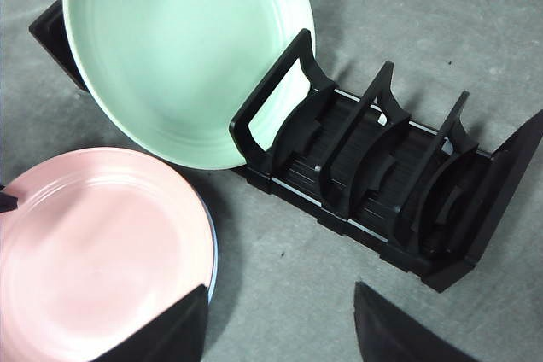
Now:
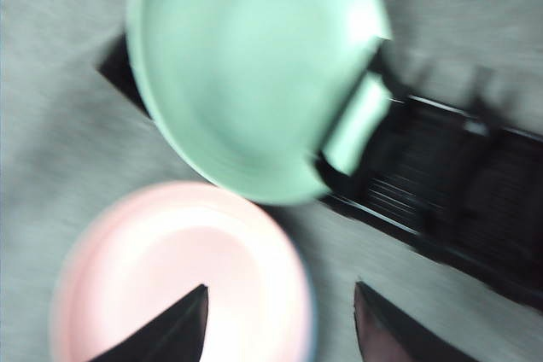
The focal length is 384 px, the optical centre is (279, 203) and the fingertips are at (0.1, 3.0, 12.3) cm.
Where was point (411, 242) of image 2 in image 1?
[317, 214]
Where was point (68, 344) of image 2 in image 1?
out of view
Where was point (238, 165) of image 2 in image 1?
[168, 133]
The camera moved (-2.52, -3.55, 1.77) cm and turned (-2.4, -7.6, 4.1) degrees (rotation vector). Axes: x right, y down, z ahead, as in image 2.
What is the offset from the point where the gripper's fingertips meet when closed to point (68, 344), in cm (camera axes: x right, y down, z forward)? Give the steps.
In image 1: out of view, so can't triangulate
Estimated depth ≈ 30.6 cm
Right of the camera ≈ -16.6 cm
Down from the camera ≈ 11.2 cm
Offset = (right, down, depth) - fingertips = (-16.6, 11.2, 30.6) - (0.1, 3.0, 12.3) = (-16.7, 8.2, 18.3) cm
Would the fingertips close on that exact spot? no
